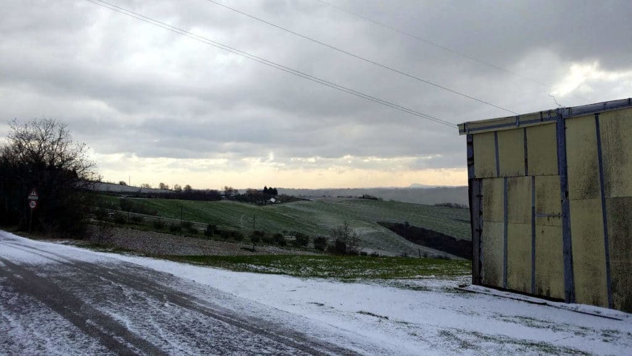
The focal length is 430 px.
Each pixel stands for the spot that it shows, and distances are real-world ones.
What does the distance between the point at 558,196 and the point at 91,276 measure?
11310 millimetres

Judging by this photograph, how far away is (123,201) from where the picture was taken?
51406mm

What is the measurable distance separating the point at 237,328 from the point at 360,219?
66.4m

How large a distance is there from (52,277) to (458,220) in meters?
73.0

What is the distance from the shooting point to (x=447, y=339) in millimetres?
6531

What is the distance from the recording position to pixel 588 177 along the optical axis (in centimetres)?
914

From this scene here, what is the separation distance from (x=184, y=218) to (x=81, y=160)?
20525mm

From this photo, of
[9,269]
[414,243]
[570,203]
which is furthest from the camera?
[414,243]

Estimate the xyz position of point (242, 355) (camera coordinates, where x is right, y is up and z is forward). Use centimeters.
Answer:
(-91, -221, 536)

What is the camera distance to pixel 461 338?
21.7 feet

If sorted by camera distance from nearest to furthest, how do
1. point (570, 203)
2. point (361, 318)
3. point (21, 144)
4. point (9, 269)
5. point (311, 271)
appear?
1. point (361, 318)
2. point (570, 203)
3. point (9, 269)
4. point (311, 271)
5. point (21, 144)

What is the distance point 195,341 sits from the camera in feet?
19.0

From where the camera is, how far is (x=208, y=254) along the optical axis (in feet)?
85.6

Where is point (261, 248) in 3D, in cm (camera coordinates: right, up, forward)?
(-460, -596, 3622)

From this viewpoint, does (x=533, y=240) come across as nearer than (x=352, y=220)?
Yes

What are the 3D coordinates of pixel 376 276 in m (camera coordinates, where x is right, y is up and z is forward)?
(2.01, -3.25, 14.20)

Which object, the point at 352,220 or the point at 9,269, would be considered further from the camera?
the point at 352,220

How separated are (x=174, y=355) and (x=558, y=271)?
27.4 feet

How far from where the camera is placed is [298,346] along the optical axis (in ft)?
18.9

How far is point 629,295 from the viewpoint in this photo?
8.34m

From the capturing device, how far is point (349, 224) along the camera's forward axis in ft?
205

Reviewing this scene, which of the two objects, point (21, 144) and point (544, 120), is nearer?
point (544, 120)

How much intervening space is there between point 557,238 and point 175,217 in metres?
48.8
